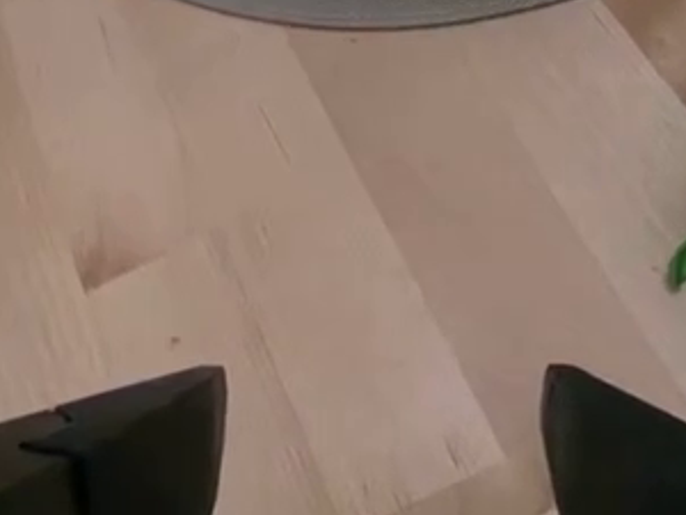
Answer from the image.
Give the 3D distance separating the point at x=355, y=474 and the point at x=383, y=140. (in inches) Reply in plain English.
The straight-line distance between the point at x=355, y=474 and the point at x=383, y=140 is 4.0 in.

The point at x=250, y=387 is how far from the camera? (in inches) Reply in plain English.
Seen from the camera, the point at x=250, y=387 lies at a depth of 8.3 in.

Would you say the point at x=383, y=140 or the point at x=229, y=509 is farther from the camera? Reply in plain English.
In this photo, of the point at x=383, y=140 and the point at x=229, y=509, the more distant one is the point at x=383, y=140.

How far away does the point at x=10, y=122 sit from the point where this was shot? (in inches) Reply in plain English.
Looking through the camera, the point at x=10, y=122 is about 10.2 in away.

